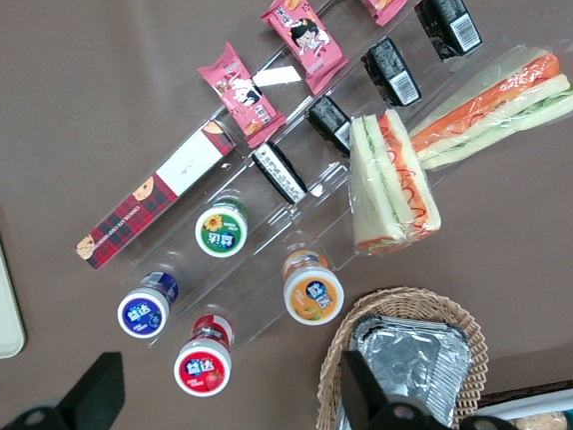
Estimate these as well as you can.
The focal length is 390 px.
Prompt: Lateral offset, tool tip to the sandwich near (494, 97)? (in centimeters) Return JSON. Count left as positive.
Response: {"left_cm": -21.1}

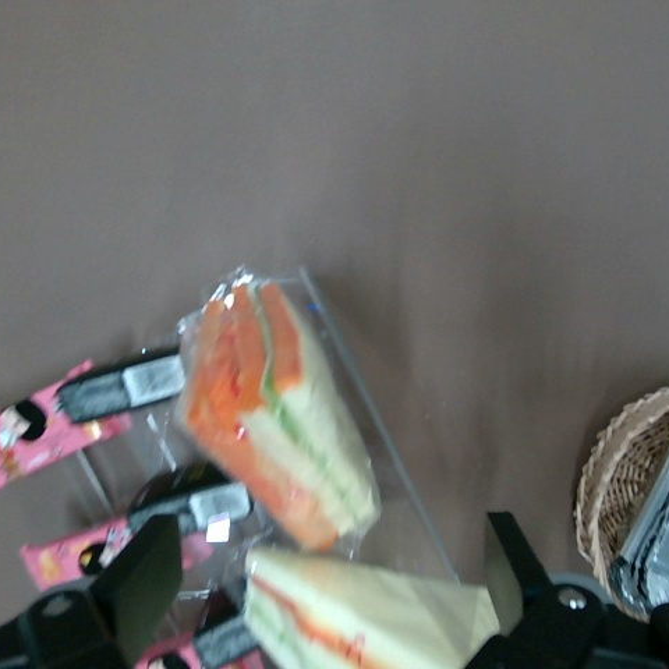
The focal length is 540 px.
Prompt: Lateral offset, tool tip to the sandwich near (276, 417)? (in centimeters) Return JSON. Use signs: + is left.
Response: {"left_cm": 2.6}

